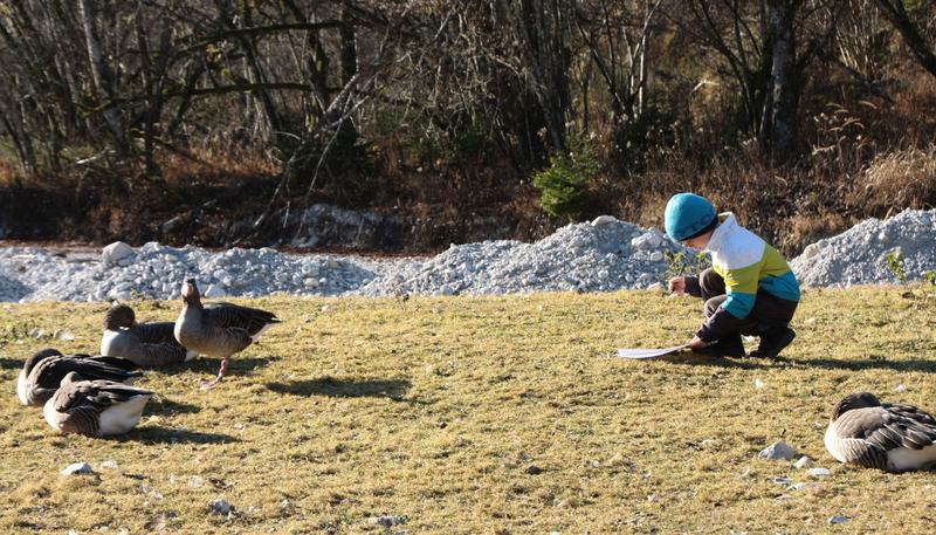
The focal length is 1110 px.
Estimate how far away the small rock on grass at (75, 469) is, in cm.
727.7
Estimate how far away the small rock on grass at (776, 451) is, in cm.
709.4
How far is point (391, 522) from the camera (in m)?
6.32
